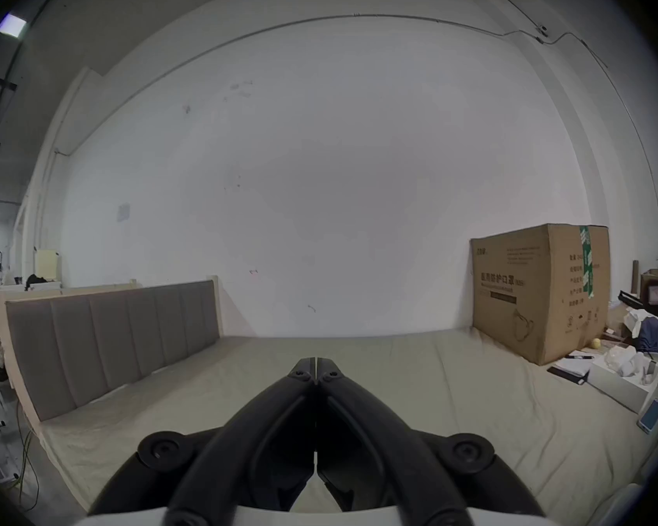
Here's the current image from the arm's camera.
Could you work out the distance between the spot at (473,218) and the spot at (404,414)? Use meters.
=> 1.106
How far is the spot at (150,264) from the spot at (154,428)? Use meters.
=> 1.426
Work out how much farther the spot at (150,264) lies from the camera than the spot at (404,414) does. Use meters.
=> 0.877
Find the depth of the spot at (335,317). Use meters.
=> 1.184
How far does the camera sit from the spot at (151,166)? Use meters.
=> 1.362
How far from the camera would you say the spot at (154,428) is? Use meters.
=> 0.336
